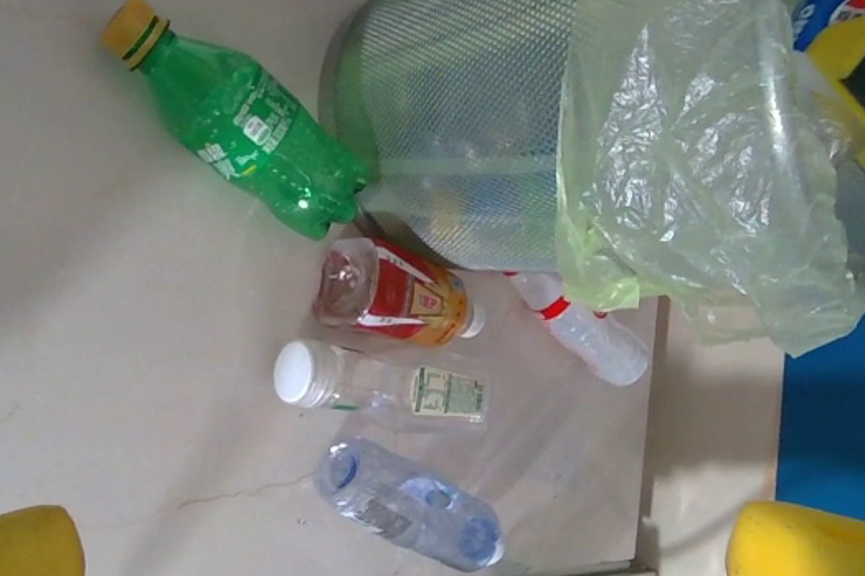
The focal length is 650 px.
True or false: from the camera, it is false that the green bottle at pixel 228,111 is left of the translucent whitish plastic bottle at pixel 382,491?
false

To wedge a folded napkin into the gap between the green bottle at pixel 228,111 and the white-capped bottle at pixel 421,396, which side of the white-capped bottle at pixel 421,396 should it go against, from the camera's view: left or right?
left

